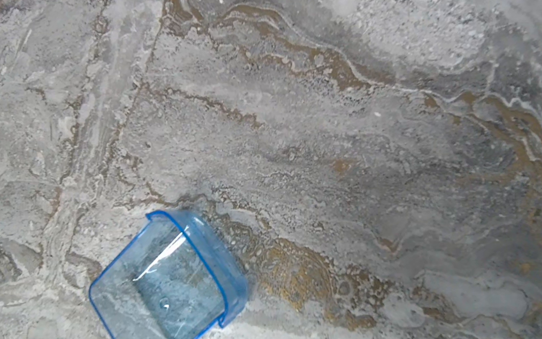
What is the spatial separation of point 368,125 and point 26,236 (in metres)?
0.202

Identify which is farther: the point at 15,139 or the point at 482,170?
the point at 15,139

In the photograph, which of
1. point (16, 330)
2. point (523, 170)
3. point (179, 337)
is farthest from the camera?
point (16, 330)

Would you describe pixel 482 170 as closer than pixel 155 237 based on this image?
Yes

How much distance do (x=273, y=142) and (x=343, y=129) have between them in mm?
35

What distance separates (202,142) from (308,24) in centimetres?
7.8

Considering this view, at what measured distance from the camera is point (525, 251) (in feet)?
0.483

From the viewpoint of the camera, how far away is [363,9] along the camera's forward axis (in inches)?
6.96

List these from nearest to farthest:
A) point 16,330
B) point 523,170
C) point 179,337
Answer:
point 523,170
point 179,337
point 16,330

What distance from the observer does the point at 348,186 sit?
0.552 feet

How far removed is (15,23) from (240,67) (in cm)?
15.9

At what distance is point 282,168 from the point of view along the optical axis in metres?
0.177

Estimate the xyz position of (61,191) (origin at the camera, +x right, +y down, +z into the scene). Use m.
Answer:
(-0.122, 0.012, 0.208)

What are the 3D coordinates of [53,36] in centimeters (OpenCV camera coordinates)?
(-13.4, -7.6, 22.4)

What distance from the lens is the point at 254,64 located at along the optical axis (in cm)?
18.8

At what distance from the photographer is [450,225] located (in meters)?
0.155

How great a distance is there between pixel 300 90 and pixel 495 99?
86mm

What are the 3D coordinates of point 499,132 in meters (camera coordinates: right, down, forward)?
(0.098, -0.014, 0.155)

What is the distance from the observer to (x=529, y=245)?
0.482 feet

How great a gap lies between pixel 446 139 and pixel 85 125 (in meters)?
0.193

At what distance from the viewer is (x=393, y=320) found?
0.156 metres

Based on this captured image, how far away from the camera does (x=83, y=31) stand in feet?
0.717
